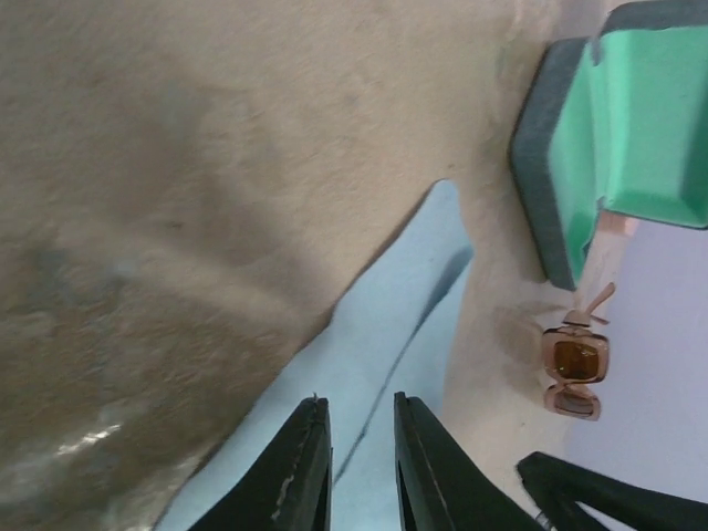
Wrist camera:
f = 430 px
**Give me the range from the camera to point (413, 167). Measure in centimetres. Digits only.**
12.7

**Give me the range from the camera to point (462, 199). Measure in centimetres. Digits only.**
16.0

**Give me the range from the camera to point (670, 218). Measure in centimetres. Digits only.**
28.2

**Give me the range from the camera to point (480, 366). Measure in centimetres. Digits only.**
22.3

